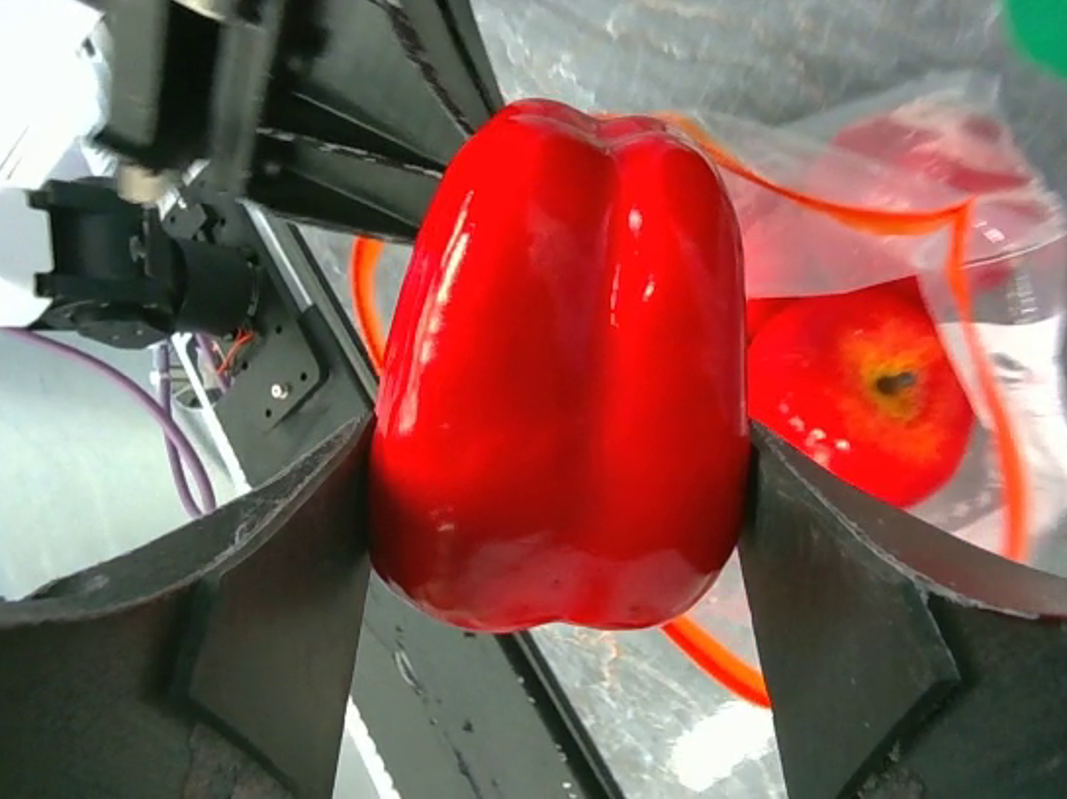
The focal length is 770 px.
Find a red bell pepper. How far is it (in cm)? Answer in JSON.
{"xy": [560, 447], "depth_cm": 11.6}
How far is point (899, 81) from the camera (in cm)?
35.2
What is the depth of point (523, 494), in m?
0.115
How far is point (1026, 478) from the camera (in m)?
0.309
